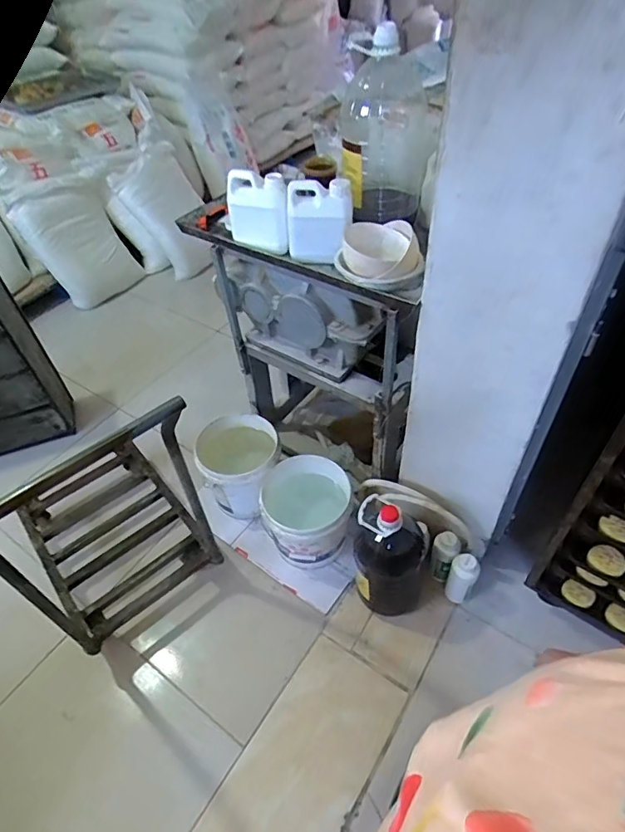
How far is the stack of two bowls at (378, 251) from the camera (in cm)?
103.8
